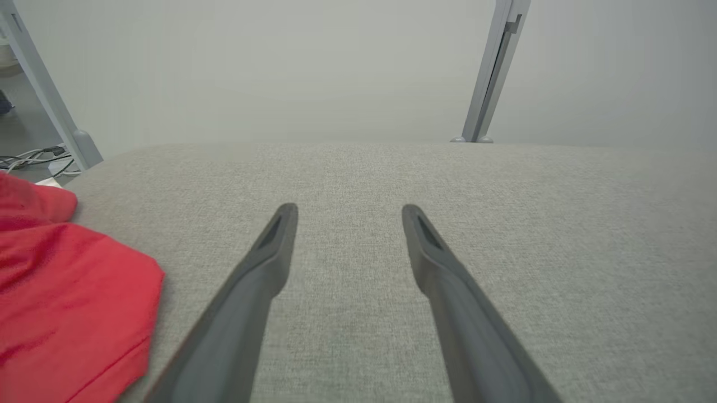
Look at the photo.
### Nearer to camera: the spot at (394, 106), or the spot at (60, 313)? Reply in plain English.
I'd say the spot at (60, 313).

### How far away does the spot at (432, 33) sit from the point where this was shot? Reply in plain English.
The depth is 20.8 in.

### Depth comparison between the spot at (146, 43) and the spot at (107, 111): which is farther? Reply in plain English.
The spot at (107, 111) is the farther one.

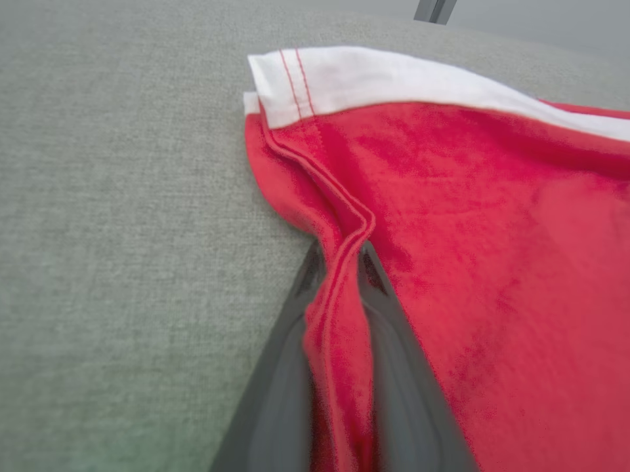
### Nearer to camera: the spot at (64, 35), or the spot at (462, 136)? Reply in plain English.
I'd say the spot at (462, 136).

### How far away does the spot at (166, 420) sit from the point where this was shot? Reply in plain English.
The depth is 3.0 in.

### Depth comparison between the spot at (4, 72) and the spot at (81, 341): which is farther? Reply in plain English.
The spot at (4, 72) is the farther one.

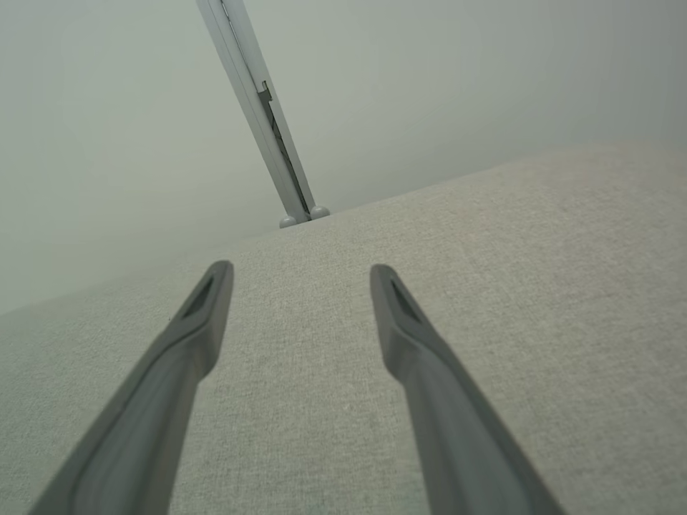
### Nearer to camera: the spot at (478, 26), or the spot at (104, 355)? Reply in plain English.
I'd say the spot at (104, 355).

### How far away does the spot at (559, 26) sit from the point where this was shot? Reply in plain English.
The depth is 22.2 in.

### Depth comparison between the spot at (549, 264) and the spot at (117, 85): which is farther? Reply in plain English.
The spot at (117, 85) is the farther one.

